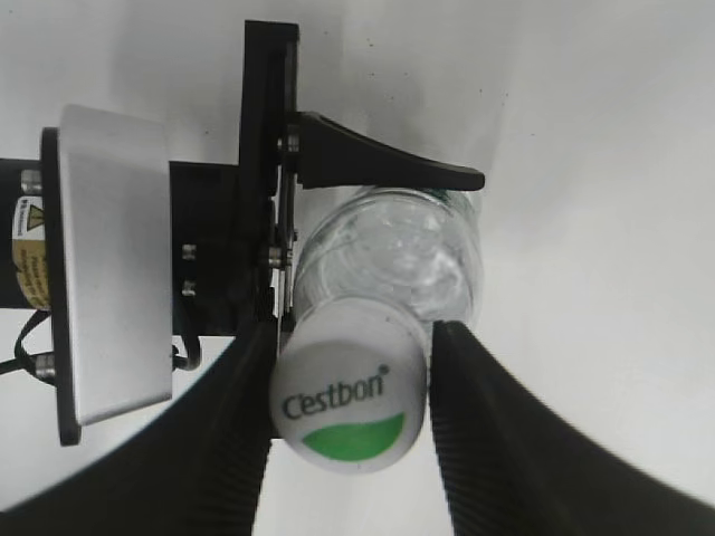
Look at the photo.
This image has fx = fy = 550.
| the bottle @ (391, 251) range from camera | 15 cm |
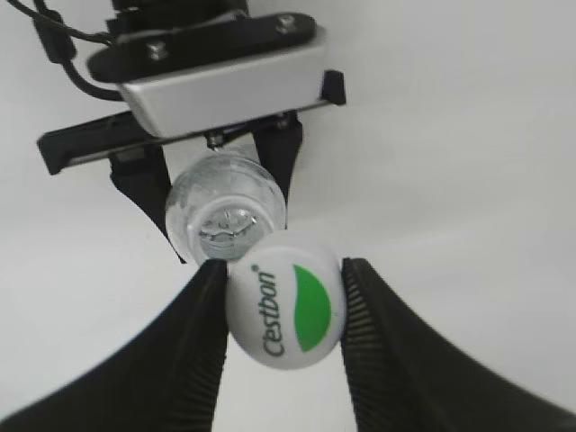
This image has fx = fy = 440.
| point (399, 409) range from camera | 7 cm |
